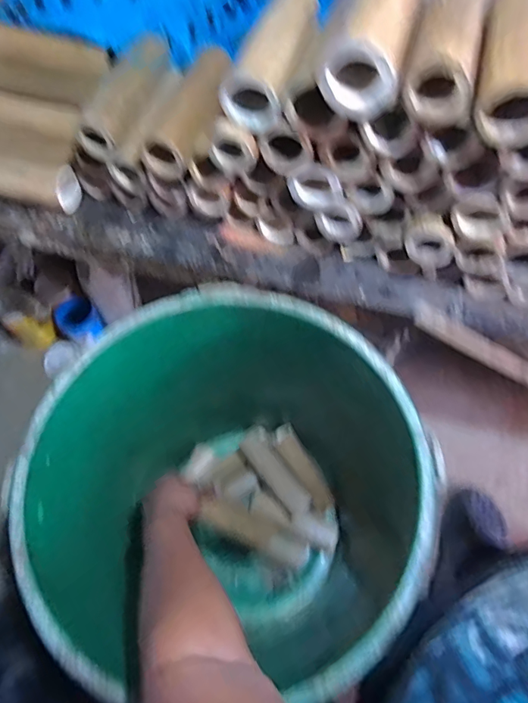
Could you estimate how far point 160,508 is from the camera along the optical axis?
548 millimetres

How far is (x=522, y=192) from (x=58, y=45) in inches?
26.27

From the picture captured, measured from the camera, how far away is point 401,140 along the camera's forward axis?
1.458 ft

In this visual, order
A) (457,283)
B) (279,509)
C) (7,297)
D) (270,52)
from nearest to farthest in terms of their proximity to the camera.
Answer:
(270,52) → (457,283) → (279,509) → (7,297)

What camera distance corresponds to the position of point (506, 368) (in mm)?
345

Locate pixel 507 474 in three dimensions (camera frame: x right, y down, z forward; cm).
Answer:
(52.9, 26.8, 102.9)

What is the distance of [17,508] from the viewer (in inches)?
19.71

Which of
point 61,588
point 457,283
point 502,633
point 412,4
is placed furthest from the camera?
point 457,283

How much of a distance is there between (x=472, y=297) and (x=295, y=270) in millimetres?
230

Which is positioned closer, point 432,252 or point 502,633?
point 502,633

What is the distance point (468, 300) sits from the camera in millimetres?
609

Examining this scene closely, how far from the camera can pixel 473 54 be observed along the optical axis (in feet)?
1.226

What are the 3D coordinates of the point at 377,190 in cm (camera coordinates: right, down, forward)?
(12.4, -17.7, 51.6)

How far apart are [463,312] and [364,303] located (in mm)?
127

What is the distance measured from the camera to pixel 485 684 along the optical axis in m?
0.310

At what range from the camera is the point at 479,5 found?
0.394 metres

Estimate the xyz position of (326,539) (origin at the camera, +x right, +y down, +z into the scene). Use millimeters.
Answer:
(121, 366, 918)

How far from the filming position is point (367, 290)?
610 millimetres

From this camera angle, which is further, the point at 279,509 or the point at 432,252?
the point at 279,509

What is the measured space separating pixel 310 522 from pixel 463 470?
37.4 cm

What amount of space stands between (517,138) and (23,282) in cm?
104.1

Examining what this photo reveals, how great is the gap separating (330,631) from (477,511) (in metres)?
0.365

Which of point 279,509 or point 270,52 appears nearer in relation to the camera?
point 270,52
